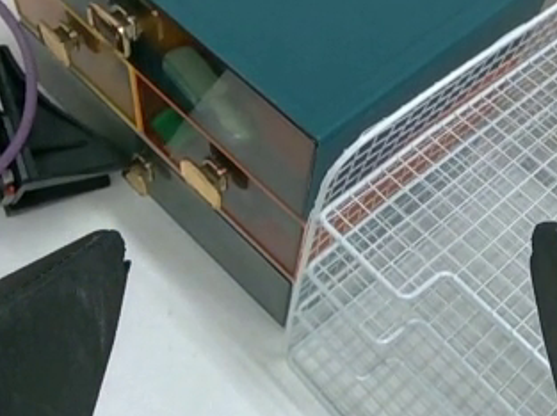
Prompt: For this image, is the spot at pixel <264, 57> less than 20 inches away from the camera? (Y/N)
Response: Y

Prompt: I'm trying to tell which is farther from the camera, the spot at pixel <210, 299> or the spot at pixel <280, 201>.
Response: the spot at pixel <210, 299>

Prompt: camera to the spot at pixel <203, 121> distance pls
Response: 17.0 inches

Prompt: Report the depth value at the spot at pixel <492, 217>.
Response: 23.4 inches

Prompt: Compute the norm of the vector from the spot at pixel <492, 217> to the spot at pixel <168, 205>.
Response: 10.7 inches

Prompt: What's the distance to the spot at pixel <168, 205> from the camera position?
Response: 22.7 inches

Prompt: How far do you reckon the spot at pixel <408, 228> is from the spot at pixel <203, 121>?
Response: 8.8 inches

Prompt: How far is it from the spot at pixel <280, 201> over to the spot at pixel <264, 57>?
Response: 3.4 inches

